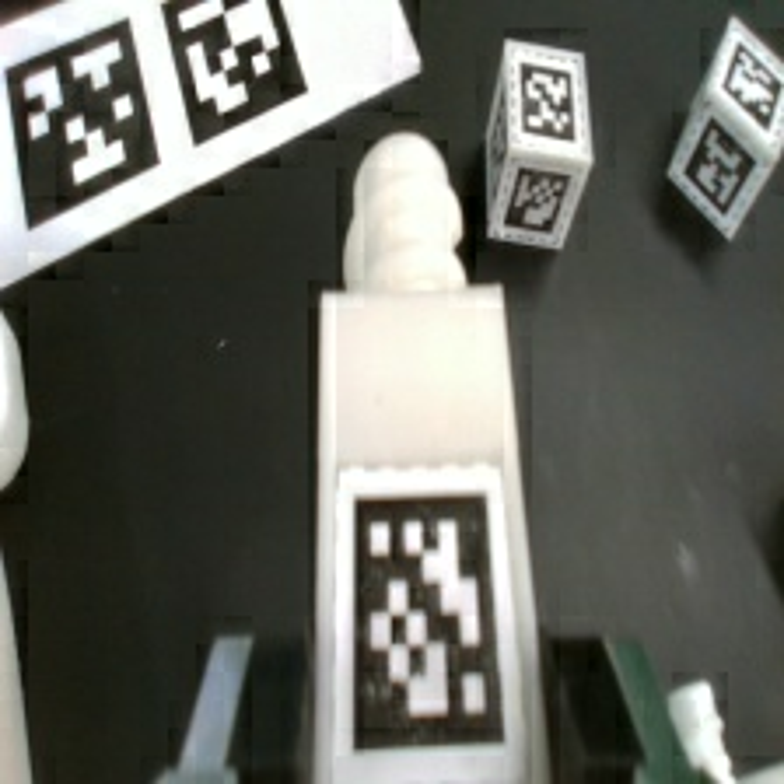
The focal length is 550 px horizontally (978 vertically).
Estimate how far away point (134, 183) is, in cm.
21.2
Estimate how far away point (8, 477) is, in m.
0.17
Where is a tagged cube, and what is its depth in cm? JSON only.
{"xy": [540, 152], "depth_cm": 19.9}
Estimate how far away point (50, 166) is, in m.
0.21
